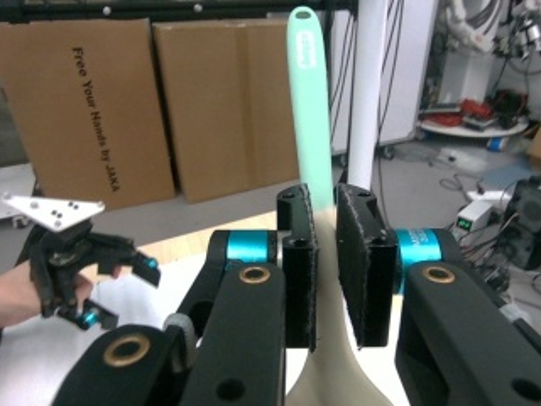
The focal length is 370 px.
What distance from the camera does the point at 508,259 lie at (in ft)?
5.122

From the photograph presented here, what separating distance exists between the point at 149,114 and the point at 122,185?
0.408m

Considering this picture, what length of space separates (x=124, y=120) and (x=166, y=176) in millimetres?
377

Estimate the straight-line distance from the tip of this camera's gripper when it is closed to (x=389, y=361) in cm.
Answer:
39.5

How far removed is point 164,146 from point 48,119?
53.2cm

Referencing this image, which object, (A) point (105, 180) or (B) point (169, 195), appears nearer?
(A) point (105, 180)

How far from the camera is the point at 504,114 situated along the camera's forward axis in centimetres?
275.9

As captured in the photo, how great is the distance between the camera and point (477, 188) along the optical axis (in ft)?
6.884

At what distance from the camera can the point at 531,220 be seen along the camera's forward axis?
1434mm

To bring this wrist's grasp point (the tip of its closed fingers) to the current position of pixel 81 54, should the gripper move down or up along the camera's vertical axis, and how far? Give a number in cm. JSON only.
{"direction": "up", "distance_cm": 64.8}

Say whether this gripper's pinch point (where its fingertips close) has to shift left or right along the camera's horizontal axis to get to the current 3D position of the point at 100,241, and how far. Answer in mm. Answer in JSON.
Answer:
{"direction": "left", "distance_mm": 215}

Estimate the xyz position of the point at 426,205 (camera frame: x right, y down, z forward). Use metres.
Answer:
(0.873, 0.014, 2.013)

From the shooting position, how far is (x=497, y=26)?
100.17 inches

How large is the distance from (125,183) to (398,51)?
1782 mm

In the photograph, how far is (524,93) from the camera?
112.70 inches

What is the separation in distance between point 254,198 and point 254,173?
0.505 feet

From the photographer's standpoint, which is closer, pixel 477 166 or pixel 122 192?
pixel 122 192

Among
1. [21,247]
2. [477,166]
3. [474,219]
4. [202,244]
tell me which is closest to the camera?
[202,244]

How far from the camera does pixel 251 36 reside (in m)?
1.780

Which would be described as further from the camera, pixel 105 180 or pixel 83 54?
pixel 105 180

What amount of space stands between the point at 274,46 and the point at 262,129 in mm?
431

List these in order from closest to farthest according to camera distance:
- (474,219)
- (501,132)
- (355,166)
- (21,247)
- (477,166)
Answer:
(355,166)
(474,219)
(21,247)
(477,166)
(501,132)

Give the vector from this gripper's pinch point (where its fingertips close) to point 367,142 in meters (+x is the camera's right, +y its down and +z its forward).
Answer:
(0.056, -0.049, 0.149)

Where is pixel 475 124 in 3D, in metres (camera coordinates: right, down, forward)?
(1.523, -0.582, 2.649)

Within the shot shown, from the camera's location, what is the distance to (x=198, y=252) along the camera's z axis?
0.671 m

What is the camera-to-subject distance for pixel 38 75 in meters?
1.584

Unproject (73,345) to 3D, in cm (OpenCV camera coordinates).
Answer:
(-25.8, 18.8, 49.0)
